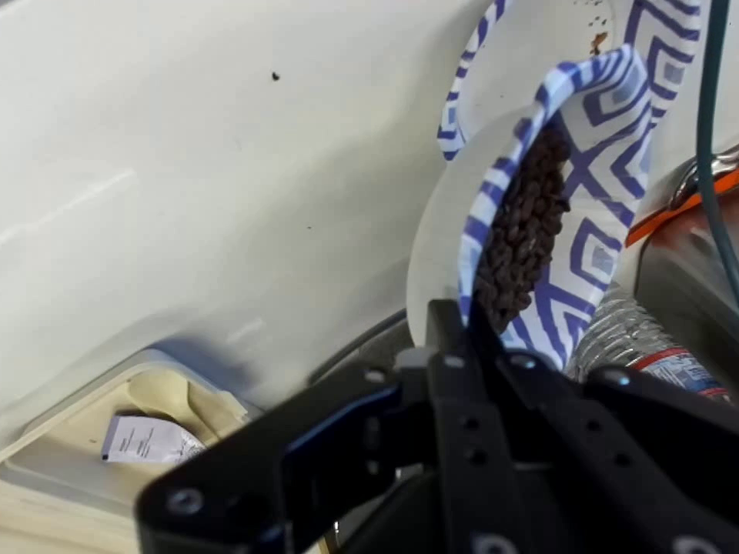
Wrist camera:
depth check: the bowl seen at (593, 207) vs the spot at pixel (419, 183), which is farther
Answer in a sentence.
From the camera's viewpoint, the farther of the bowl seen at (593, 207) and the spot at pixel (419, 183) is the spot at pixel (419, 183).
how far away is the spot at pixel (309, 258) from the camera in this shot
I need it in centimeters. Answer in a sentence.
The spot at pixel (309, 258) lies at roughly 35.4 centimeters from the camera.
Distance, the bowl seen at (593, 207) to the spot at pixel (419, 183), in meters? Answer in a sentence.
The distance of the bowl seen at (593, 207) from the spot at pixel (419, 183) is about 0.133 meters.
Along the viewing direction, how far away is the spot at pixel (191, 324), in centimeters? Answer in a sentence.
From the lens, the spot at pixel (191, 324) is about 35.6 centimeters away.
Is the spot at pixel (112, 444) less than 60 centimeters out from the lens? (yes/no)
yes
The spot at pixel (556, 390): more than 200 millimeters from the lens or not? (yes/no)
no
